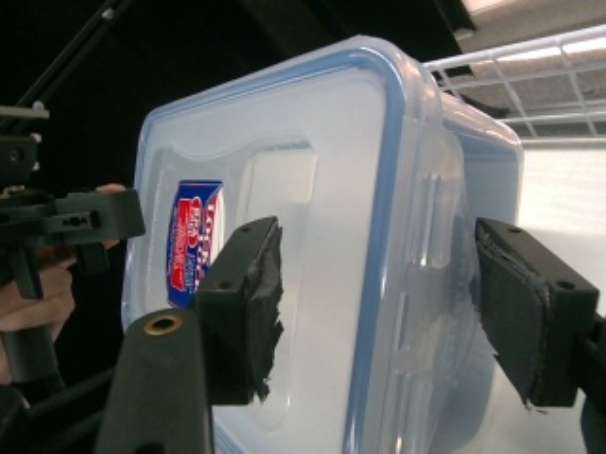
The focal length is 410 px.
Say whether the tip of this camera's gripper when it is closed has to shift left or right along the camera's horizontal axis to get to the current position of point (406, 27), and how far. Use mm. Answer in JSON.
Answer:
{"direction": "right", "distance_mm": 296}

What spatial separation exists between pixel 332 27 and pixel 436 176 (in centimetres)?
144.8

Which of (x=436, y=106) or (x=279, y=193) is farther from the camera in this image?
(x=279, y=193)

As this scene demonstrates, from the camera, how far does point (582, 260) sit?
30.3 centimetres

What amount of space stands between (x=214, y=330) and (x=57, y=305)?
0.259 m

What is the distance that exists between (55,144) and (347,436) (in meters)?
1.164

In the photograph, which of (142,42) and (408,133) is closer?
(408,133)

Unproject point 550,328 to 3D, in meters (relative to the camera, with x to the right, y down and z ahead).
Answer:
(0.042, 0.017, 0.066)

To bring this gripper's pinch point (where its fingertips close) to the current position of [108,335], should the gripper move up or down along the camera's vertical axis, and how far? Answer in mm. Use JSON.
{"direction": "down", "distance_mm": 309}

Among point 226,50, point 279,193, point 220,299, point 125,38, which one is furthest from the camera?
point 226,50

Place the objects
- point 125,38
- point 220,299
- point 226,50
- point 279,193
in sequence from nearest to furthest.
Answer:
1. point 220,299
2. point 279,193
3. point 125,38
4. point 226,50

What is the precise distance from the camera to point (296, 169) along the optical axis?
0.099 metres

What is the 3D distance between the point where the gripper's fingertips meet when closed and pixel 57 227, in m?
0.175

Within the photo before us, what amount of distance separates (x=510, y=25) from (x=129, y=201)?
1.712 meters

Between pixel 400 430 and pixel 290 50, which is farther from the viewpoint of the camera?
pixel 290 50

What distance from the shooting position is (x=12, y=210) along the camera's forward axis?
0.699 feet

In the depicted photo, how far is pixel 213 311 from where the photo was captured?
6.8 centimetres

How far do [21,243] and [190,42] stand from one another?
111.3 cm

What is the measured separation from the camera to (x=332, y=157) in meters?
0.087

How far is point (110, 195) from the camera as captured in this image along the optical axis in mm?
206

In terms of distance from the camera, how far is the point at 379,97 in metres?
0.076

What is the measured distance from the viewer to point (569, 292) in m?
0.063

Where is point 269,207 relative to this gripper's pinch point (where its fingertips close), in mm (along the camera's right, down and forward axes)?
(-28, -12, 4)

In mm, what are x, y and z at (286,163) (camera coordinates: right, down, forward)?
(-4, -16, 105)

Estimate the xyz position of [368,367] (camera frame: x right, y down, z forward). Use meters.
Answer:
(0.012, 0.025, 0.073)

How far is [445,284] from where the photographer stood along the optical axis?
82 mm

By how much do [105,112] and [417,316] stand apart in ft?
3.891
